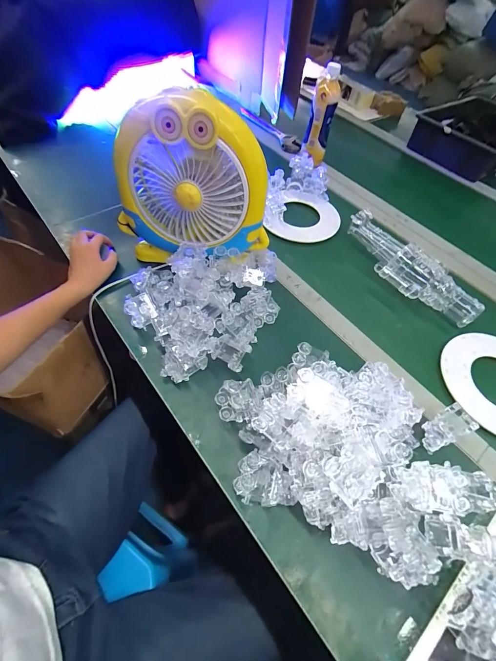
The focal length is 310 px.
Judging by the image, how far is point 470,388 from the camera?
0.494 m

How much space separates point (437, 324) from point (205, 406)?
1.475 ft

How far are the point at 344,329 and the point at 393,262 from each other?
18.2cm

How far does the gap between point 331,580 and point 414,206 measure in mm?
1102

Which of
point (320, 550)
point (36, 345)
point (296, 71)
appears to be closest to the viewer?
point (320, 550)

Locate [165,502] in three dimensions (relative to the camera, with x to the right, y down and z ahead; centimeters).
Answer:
(-24.4, 50.9, 90.5)

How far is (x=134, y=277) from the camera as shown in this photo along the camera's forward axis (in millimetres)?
546

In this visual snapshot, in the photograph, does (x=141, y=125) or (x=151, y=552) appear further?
(x=151, y=552)

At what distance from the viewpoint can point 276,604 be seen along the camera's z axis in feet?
2.251

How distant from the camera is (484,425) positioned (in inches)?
18.17

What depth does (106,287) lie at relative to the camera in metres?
0.548

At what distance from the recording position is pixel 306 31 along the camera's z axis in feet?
2.235

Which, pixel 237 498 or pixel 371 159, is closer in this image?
pixel 237 498

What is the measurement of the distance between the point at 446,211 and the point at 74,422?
1291 mm

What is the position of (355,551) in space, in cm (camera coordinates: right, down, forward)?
(12.7, 26.1, 36.1)

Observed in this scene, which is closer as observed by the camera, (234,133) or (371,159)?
(234,133)

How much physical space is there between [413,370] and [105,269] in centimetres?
56.9

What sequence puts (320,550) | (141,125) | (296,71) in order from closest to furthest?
(320,550), (141,125), (296,71)

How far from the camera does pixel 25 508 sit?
47.6 centimetres

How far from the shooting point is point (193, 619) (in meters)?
0.474

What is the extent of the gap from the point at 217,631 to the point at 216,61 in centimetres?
173.5

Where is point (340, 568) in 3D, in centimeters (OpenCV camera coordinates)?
(10.6, 27.3, 35.1)

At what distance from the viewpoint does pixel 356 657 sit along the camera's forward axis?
12.20 inches
